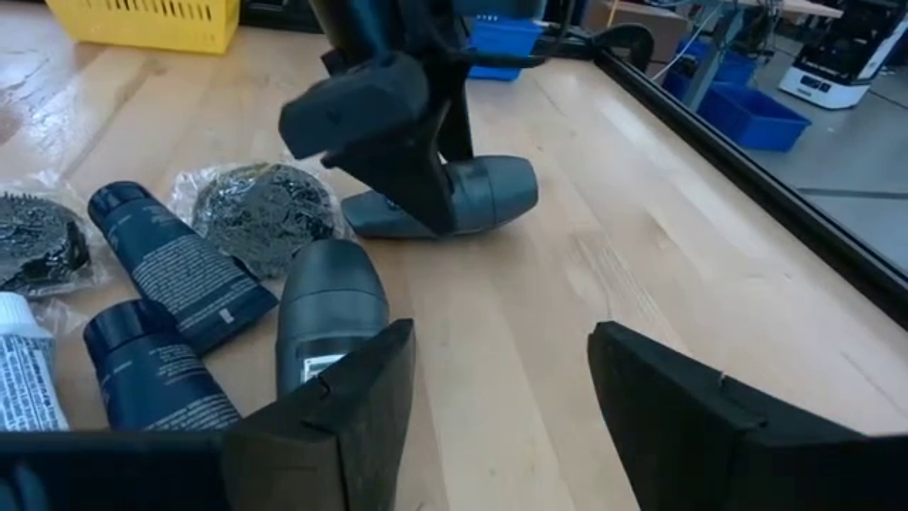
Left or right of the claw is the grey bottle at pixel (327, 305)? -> Left
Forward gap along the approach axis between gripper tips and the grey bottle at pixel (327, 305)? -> 6.2 cm
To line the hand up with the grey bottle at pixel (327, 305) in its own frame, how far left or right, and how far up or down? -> 5.9 cm left / 2.2 cm down
